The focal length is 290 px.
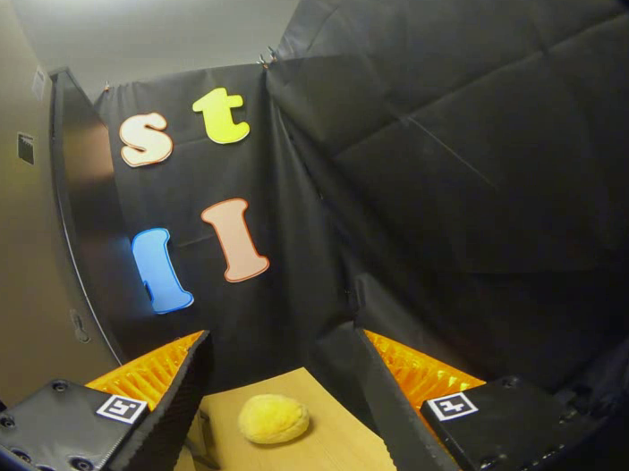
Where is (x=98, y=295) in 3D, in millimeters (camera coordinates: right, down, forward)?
(-286, 100, 296)

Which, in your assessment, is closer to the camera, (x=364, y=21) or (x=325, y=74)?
(x=364, y=21)

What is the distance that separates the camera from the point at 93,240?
0.33 meters

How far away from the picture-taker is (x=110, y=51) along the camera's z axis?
2.310 feet

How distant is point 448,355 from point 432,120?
1.976 feet

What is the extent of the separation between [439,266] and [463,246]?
0.301 ft

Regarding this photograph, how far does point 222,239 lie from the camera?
846 millimetres

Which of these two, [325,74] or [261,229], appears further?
[261,229]

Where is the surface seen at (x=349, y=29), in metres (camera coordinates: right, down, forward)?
(0.093, -0.498, 0.458)

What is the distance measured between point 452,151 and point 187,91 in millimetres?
904

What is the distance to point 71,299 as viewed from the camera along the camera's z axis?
24.3cm

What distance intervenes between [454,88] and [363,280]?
0.66 metres

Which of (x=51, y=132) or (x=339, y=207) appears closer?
(x=51, y=132)

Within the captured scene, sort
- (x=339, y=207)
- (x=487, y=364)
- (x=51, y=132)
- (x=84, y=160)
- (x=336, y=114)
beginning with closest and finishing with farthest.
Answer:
(x=51, y=132) → (x=84, y=160) → (x=487, y=364) → (x=336, y=114) → (x=339, y=207)

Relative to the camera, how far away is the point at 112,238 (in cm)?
43.5

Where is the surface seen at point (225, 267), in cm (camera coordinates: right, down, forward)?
(-27.4, 11.7, 84.5)

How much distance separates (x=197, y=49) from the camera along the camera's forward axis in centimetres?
84.6

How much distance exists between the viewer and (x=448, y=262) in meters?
0.52

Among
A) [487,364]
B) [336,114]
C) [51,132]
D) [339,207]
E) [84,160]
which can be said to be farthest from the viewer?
[339,207]

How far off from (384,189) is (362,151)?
10.8 centimetres

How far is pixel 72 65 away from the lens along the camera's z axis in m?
0.63

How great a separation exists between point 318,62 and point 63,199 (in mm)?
677

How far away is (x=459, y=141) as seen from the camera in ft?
1.27
